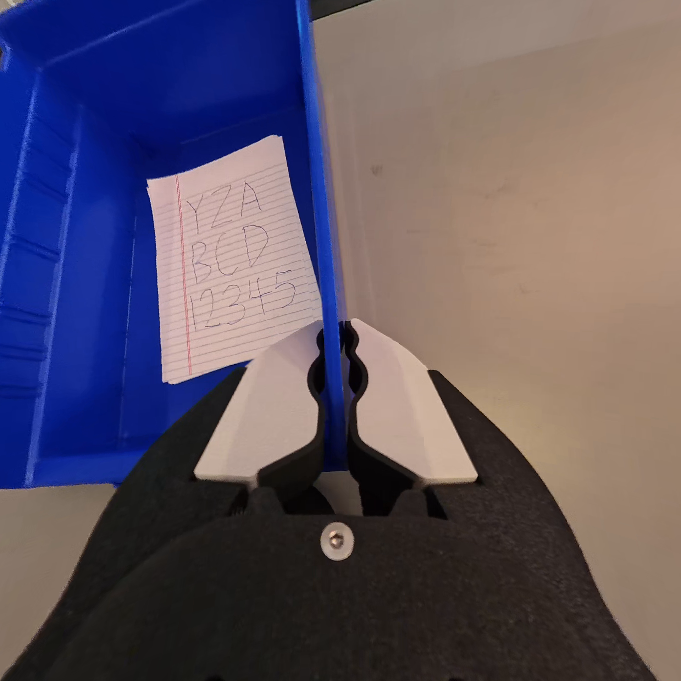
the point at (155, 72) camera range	21.5 cm
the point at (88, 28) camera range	19.1 cm
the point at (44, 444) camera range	17.4 cm
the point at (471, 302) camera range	18.0 cm
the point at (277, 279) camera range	21.4 cm
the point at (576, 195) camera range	17.8 cm
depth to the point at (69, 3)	17.9 cm
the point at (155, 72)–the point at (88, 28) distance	3.8 cm
